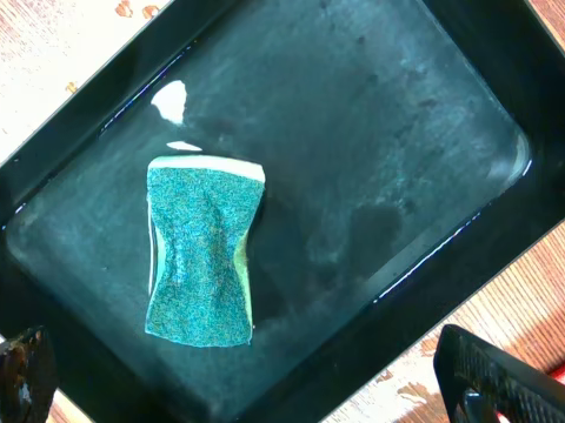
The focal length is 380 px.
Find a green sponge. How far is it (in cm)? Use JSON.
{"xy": [201, 257], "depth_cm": 17.1}
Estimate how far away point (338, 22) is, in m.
0.197
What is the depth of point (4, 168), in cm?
16.3
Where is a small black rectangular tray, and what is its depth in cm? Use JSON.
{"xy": [529, 131], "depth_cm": 20.4}
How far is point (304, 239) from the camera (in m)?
0.211
